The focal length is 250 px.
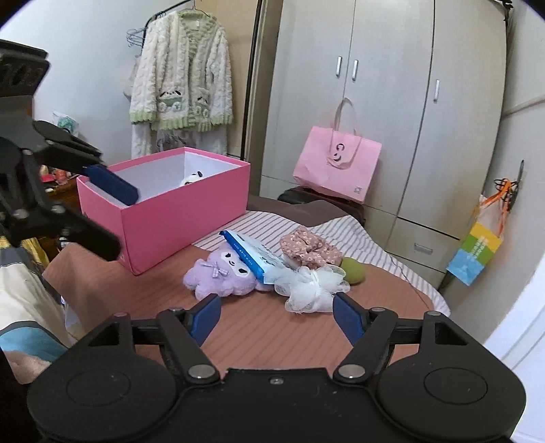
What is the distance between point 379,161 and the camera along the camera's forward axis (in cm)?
98.5

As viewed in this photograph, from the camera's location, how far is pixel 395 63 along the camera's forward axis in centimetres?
76.0

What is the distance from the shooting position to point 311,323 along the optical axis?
1.005 ft

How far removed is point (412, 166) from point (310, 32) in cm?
75.0

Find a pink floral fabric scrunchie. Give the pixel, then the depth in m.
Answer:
(308,250), 0.343 m

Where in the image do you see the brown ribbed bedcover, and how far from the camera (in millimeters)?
(143, 283), 320 millimeters

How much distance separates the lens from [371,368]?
5.7cm

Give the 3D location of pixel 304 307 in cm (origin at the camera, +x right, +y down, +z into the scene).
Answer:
(3.4, 7.9, 29.5)

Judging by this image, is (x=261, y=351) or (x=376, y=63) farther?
(x=376, y=63)

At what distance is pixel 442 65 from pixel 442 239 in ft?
2.529

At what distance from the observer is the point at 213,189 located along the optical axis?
16.16 inches

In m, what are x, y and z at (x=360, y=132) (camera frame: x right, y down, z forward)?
(0.359, -0.456, 0.966)

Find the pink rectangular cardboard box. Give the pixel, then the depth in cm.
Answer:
(177, 222), 36.8 cm

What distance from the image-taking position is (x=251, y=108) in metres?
1.253

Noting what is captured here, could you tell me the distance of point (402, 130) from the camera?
34.66 inches

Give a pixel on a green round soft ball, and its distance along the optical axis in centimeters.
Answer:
[353,269], 36.3 centimeters

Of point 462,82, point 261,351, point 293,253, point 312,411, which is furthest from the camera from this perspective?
point 462,82

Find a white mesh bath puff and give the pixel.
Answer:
(312,285)

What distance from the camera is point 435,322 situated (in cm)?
7.7

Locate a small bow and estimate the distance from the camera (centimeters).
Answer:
(216, 272), 30.6 centimeters

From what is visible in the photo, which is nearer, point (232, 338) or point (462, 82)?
point (232, 338)

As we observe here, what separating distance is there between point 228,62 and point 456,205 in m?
1.308

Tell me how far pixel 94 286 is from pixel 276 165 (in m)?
1.053
